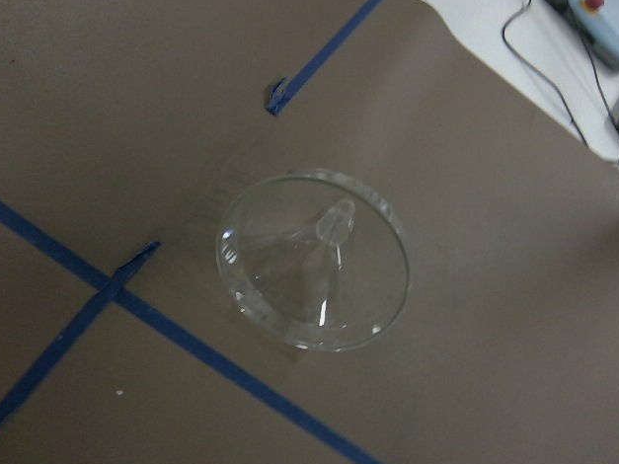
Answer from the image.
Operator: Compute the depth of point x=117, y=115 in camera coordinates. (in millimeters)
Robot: 309 millimeters
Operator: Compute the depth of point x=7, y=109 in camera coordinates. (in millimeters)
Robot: 287 millimeters
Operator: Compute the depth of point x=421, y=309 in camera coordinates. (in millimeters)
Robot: 334 millimeters
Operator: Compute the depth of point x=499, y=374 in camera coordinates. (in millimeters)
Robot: 338 millimeters
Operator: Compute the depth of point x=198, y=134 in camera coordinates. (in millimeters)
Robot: 324 millimeters
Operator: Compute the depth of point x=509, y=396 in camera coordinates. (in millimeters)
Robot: 335 millimeters
